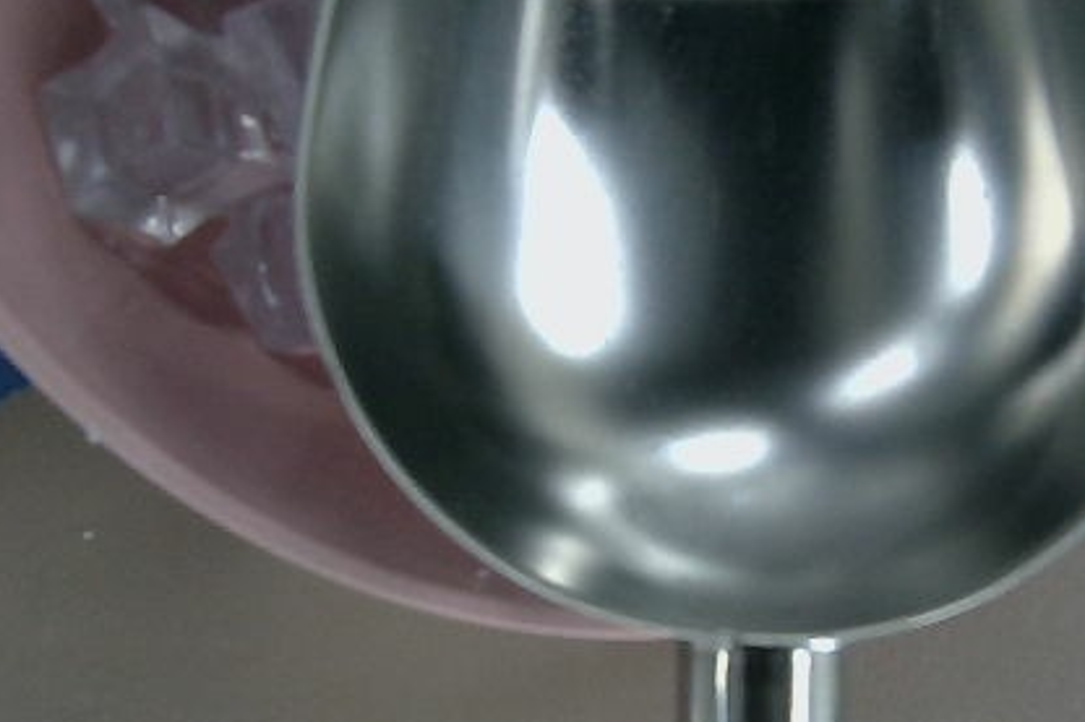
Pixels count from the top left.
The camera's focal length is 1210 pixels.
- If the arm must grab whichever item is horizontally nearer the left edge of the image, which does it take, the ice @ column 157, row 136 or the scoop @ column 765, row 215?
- The ice
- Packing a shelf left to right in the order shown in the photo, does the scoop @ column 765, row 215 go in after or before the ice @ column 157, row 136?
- After
